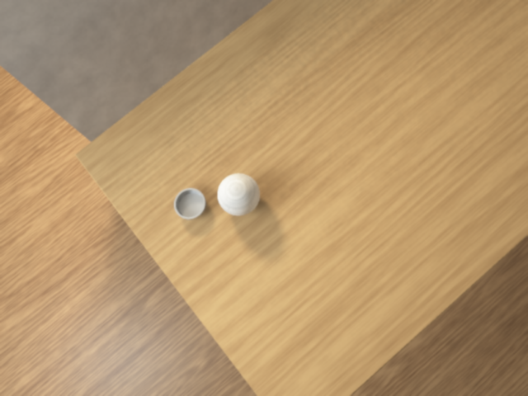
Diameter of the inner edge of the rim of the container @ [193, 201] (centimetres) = 4.6
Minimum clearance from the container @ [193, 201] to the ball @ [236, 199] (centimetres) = 2.5
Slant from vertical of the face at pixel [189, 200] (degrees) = 90
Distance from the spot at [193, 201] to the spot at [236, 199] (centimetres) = 10.0
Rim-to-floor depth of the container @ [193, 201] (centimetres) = 1.6
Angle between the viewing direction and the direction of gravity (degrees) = 16
